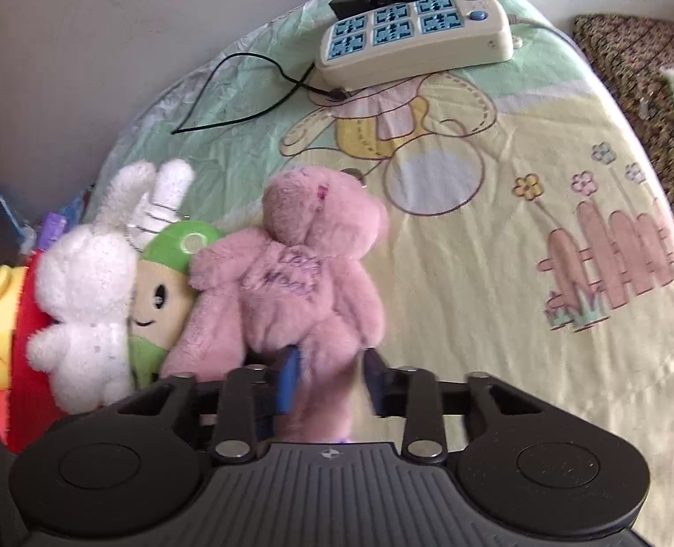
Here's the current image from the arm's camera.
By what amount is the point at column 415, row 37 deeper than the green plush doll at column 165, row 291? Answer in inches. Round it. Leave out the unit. 1
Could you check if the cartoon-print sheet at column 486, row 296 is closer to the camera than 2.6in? no
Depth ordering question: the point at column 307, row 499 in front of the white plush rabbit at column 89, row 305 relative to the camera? yes
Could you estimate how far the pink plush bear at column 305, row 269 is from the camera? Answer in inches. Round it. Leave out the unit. 6
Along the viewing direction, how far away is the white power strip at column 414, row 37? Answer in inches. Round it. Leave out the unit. 8
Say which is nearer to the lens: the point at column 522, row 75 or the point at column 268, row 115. point at column 522, row 75
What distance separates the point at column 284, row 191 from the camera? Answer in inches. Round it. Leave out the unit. 6
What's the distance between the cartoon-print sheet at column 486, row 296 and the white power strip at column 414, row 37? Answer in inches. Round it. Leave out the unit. 8
